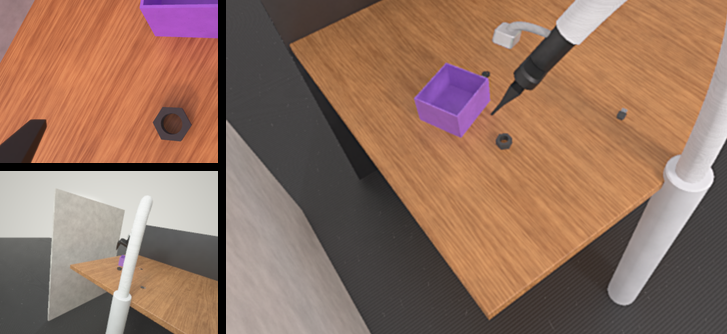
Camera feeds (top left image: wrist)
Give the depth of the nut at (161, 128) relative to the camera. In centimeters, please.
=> Roughly 23.3 cm from the viewpoint.
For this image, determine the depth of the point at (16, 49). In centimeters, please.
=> Roughly 34.0 cm from the viewpoint.
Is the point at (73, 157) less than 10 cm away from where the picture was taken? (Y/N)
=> N
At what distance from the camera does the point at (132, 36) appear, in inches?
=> Depth: 11.0 in.
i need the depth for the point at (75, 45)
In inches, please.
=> Roughly 12.0 in.
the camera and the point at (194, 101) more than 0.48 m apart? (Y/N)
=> N
